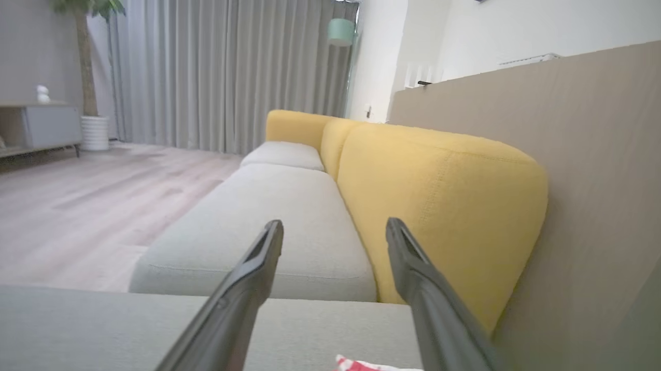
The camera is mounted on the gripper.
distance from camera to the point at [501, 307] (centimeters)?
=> 58.2cm
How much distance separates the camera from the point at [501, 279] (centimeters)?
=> 55.5cm
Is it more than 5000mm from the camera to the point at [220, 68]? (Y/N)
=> N
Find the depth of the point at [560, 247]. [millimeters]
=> 519mm
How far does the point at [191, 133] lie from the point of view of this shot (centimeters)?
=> 337.1cm
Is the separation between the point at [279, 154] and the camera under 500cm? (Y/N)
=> Y
